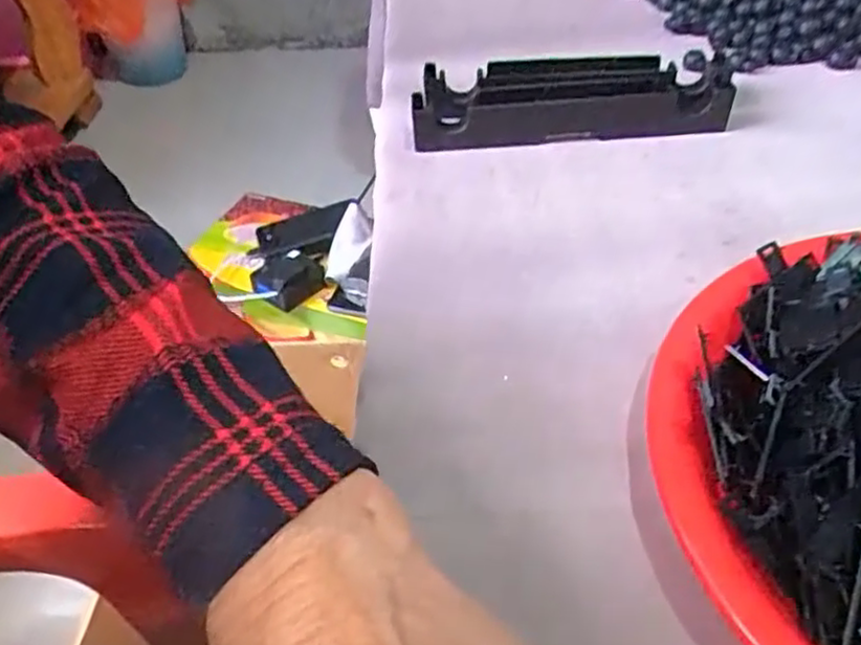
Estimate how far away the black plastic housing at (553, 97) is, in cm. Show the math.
Endpoints: (410, 108), (736, 91)
Physical span: about 21.3 cm
Apparent span = sqrt((736 - 410)^2 + (108 - 91)^2) = 326 px
Focal length: about 730 px
Depth = focal length * physical span / apparent span = 730 * 21.3 / 326 = 47.7 cm
